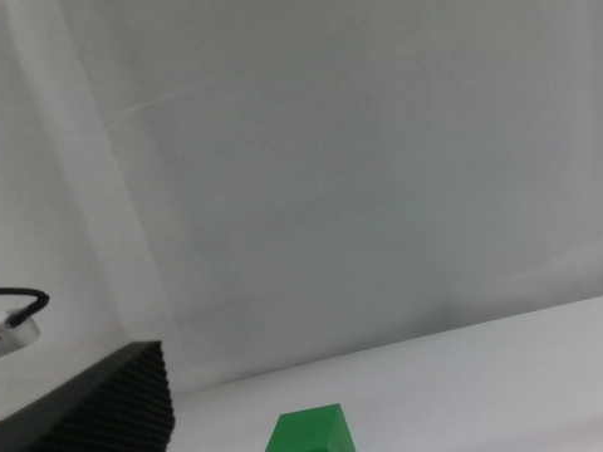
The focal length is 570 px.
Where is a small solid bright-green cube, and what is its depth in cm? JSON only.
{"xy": [312, 431], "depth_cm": 41.3}
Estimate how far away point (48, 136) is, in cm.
55.6
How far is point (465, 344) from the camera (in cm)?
56.8
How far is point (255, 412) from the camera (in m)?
0.555
